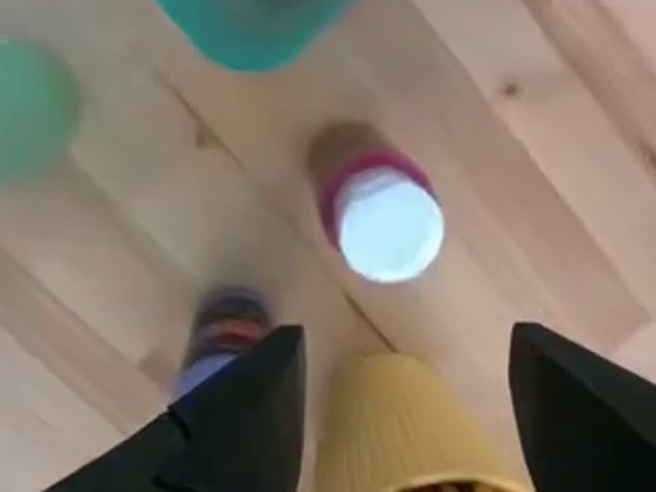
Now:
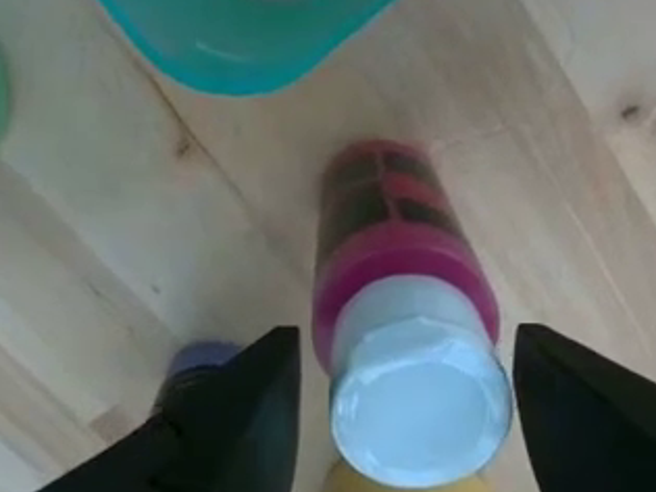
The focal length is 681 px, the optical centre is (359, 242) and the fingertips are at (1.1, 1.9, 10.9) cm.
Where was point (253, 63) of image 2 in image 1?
[262, 46]
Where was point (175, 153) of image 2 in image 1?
[196, 144]
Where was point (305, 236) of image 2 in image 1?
[296, 199]
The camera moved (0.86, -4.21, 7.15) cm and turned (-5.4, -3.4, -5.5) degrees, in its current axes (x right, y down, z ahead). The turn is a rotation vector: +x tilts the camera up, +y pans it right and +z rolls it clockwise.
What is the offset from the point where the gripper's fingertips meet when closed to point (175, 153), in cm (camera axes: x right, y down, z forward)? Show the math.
Match in image 1: (196, 144)
Lens distortion: small
Corrected for the turn = (196, 144) rotated by (5.4, 3.4, 5.5) degrees = (249, 66)
Parallax in y = 66 - 153 = -87 px
Pixels from centre = 66 - 242 = -176 px
Depth = (focal length * move down - pixels from centre * move ahead) / parallax = (681 * (-4.21) - (-176) * 7.15) / (-87) = (-2867.01 - (-1258.4)) / (-87) = -1608.61 / (-87) = 18.5 cm
Right of the camera = (x - centre x) * depth / focal length = (175 - 359) * 18.5 / 681 = -5.0 cm
Down from the camera = (y - centre y) * depth / focal length = (153 - 242) * 18.5 / 681 = -2.4 cm
Offset = (right, down, depth) - fingertips = (-5.0, -2.4, 18.5) - (1.1, 1.9, 10.9) = (-6.1, -4.3, 7.6) cm
Between the fingers? no
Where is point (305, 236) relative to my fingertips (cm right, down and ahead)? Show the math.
Match in image 1: (296, 199)
Lens distortion: small
Corrected for the turn = (296, 199) rotated by (5.4, 3.4, 5.5) degrees = (344, 130)
Parallax in y = 130 - 236 = -106 px
Pixels from centre = 130 - 242 = -112 px
Depth = (focal length * move down - pixels from centre * move ahead) / parallax = (681 * (-4.21) - (-112) * 7.15) / (-106) = (-2867.01 - (-800.8)) / (-106) = -2066.21 / (-106) = 19.5 cm
Right of the camera = (x - centre x) * depth / focal length = (305 - 359) * 19.5 / 681 = -1.5 cm
Down from the camera = (y - centre y) * depth / focal length = (236 - 242) * 19.5 / 681 = -0.2 cm
Offset = (right, down, depth) - fingertips = (-1.5, -0.2, 19.5) - (1.1, 1.9, 10.9) = (-2.6, -2.1, 8.6) cm
Between the fingers? no
